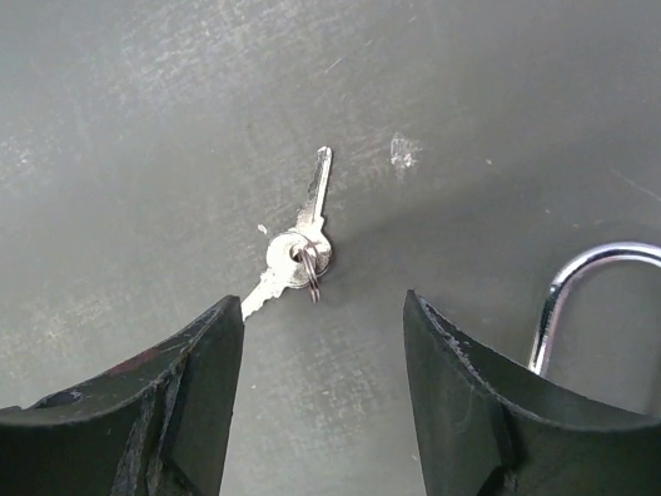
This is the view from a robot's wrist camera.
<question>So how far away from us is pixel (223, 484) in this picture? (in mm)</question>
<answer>About 199 millimeters.</answer>
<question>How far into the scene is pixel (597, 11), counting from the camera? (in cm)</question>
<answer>Roughly 13.5 centimeters.</answer>
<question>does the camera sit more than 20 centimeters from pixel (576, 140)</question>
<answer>no</answer>
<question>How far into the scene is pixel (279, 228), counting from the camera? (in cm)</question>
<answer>17.1 centimeters or so.</answer>
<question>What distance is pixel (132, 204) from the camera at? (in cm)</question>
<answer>Roughly 18.3 centimeters.</answer>
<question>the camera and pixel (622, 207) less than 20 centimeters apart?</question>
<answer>yes</answer>
